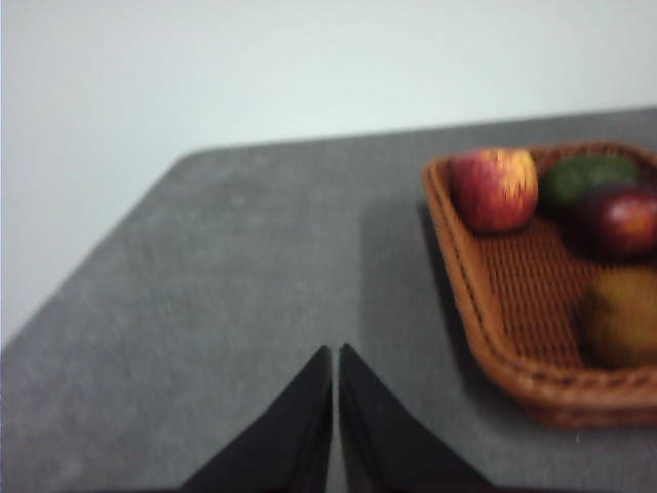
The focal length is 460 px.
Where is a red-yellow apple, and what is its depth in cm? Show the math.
Pixel: (496, 189)
Edges: (491, 148), (497, 232)
Span in the image = sqrt((497 - 491)^2 + (232 - 148)^2) = 84 px
Actual span: about 7.1 cm
Depth = focal length * actual span / span in the image = 460 * 7.1 / 84 = 38.9 cm
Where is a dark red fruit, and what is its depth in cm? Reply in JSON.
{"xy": [619, 221], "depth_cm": 32.5}
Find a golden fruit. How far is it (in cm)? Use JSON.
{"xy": [621, 314], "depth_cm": 25.4}
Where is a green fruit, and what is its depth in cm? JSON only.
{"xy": [584, 176], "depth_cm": 38.2}
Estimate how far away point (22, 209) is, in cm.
78.4
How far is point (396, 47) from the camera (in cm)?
66.0
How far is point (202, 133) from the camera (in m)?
0.724
